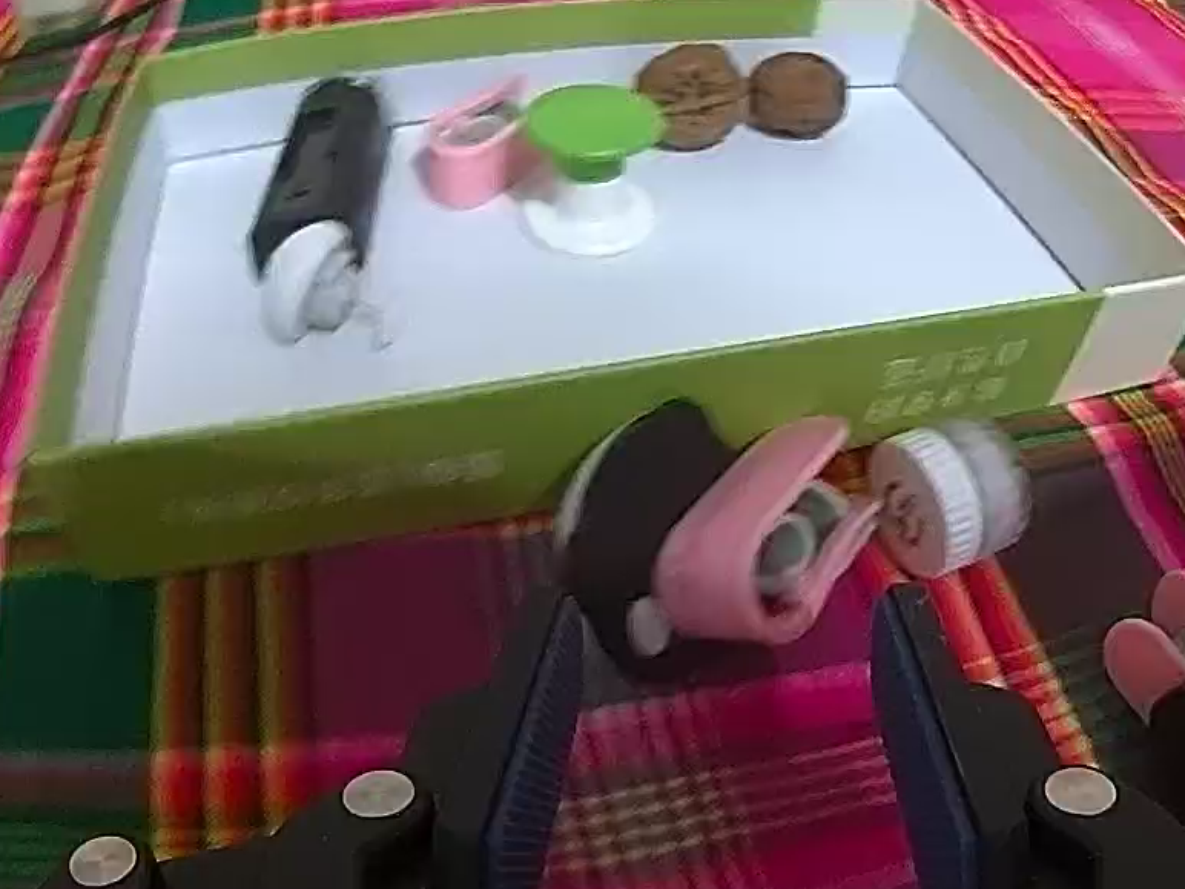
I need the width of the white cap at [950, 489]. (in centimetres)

About 2.7 centimetres, judging by the image.

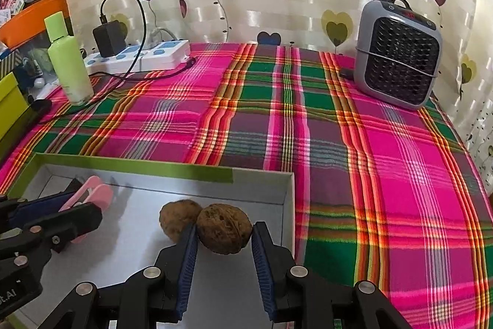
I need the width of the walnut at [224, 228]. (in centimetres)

About 2.8 centimetres, judging by the image.

